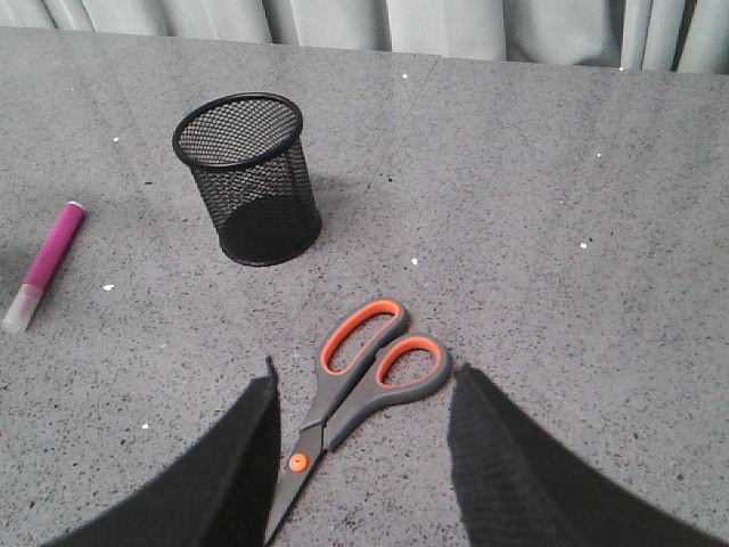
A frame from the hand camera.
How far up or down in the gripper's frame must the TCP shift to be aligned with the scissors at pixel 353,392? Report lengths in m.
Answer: 0.117 down
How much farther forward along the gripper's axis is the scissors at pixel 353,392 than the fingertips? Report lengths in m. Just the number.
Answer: 0.183
